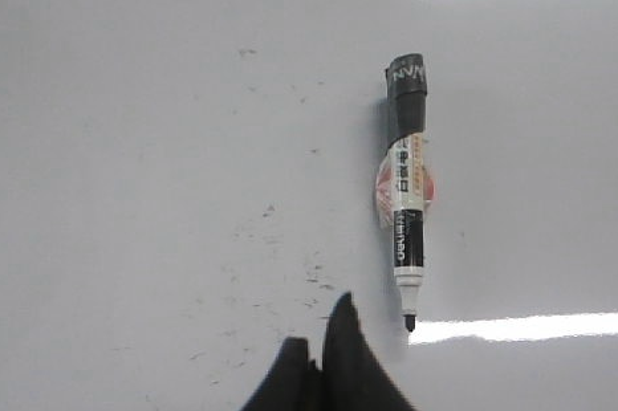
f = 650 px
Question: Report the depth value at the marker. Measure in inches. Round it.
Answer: 13

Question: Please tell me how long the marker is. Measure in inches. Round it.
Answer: 5

